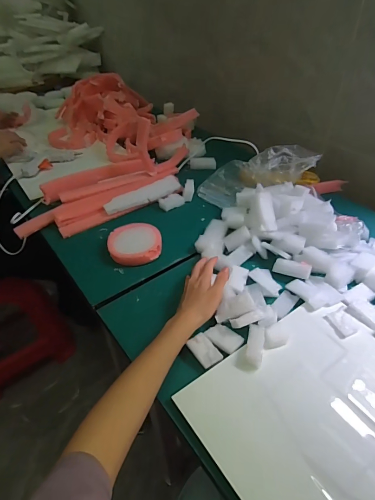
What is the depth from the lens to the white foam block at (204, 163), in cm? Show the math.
Edge pixels: (189, 163), (216, 163)
True size parallel to the image plane ≈ 7.1 cm
Size in pixels = 216 − 189 = 27 px
Focal length ≈ 330 px
Depth = focal length × true size / size in pixels = 330 × 7.1 / 27 = 86.8 cm
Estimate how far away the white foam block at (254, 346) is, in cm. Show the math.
Edge pixels: (258, 324), (252, 367)
True size parallel to the image plane ≈ 5.9 cm
Size in pixels = √((258 − 252)² + (367 − 324)²) = 43 px
Depth = focal length × true size / size in pixels = 330 × 5.9 / 43 = 45.3 cm
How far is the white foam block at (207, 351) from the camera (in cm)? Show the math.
Edge pixels: (194, 336), (216, 364)
True size parallel to the image plane ≈ 4.9 cm
Size in pixels = √((216 − 194)² + (364 − 336)²) = 36 px
Depth = focal length × true size / size in pixels = 330 × 4.9 / 36 = 44.9 cm
